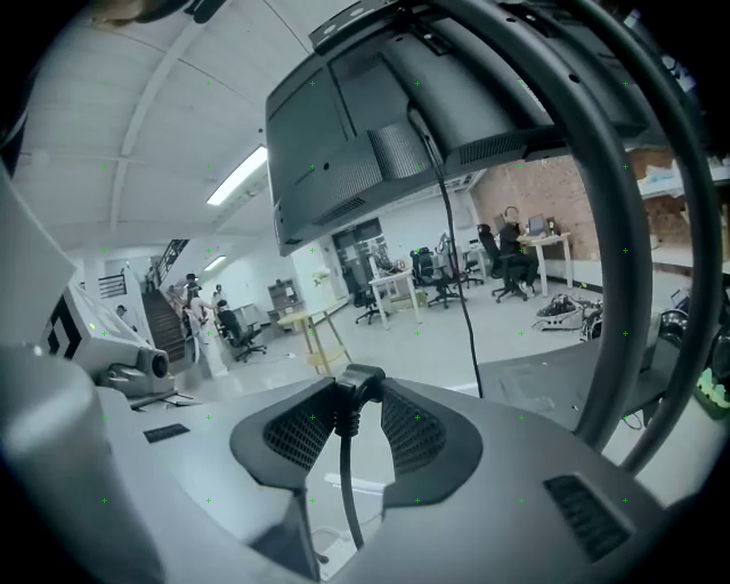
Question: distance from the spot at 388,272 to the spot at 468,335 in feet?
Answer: 4.6 feet

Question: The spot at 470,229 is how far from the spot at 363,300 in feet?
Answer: 13.8 feet

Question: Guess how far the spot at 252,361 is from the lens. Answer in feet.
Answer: 8.8 feet

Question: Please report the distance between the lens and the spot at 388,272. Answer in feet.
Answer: 8.4 feet

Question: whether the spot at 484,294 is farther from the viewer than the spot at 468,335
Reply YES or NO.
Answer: YES

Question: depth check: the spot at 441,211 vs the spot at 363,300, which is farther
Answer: the spot at 441,211

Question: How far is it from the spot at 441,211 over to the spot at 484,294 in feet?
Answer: 10.4 feet

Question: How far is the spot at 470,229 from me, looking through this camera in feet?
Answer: 15.2 feet

